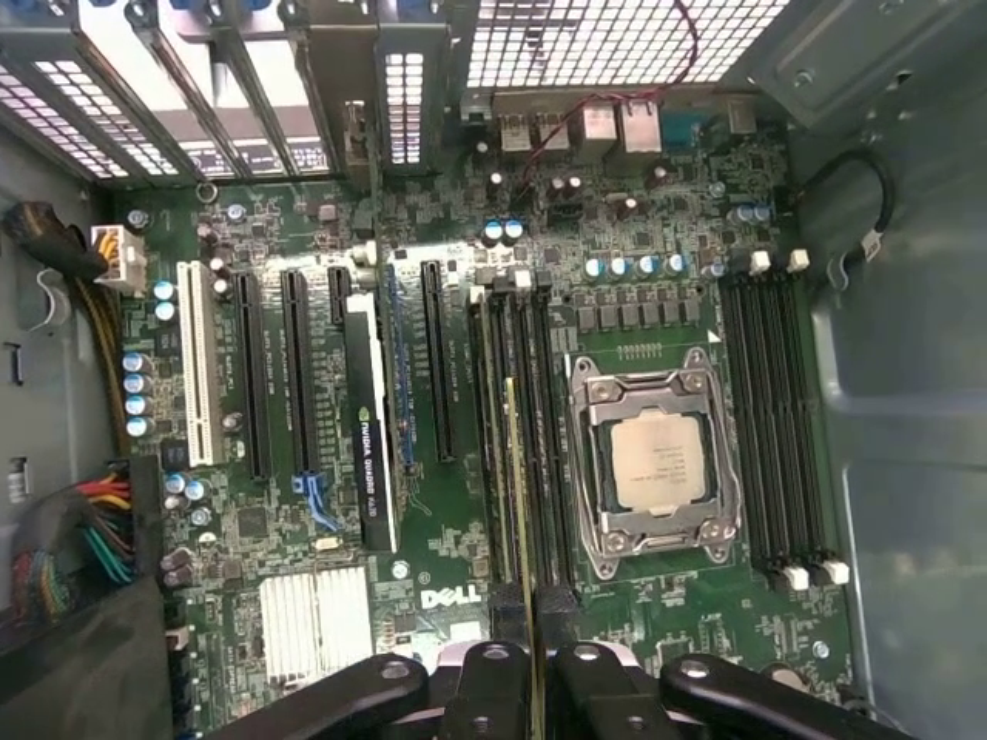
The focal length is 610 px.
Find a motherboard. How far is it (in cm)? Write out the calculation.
Position in the image: (420, 393)
Edge pixels: (161, 468), (814, 408)
Size in pixels = √((814 − 161)² + (468 − 408)²) = 656 px
True size ≈ 30.1 cm
Depth = focal length × true size ÷ size in pixels = 610 × 30.1 ÷ 656 = 28.0 cm
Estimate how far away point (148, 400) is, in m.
0.259
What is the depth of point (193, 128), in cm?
22.4
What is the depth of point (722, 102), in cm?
28.1
